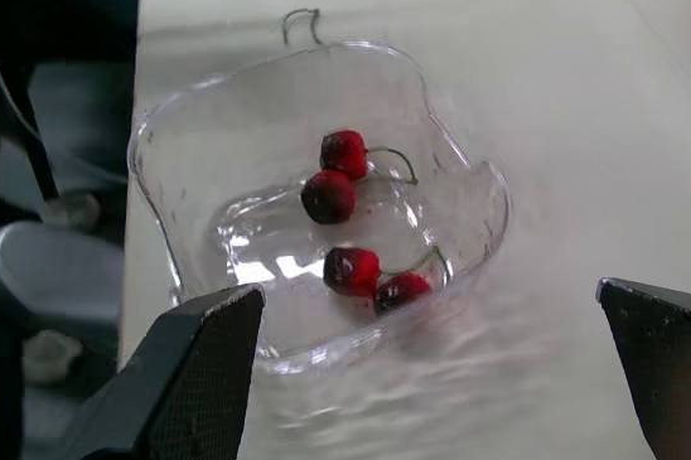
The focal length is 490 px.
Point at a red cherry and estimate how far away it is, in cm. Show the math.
Pixel: (328, 193)
Edge pixels: (301, 197), (354, 197)
Apparent size = 354 - 301 = 53 px
Real size: about 3.0 cm
Depth = focal length * real size / apparent size = 490 * 3.0 / 53 = 27.7 cm
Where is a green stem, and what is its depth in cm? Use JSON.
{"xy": [378, 149], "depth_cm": 31.8}
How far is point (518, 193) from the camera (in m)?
0.30
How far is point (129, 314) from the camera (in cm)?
27.5
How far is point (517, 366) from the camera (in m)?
0.25
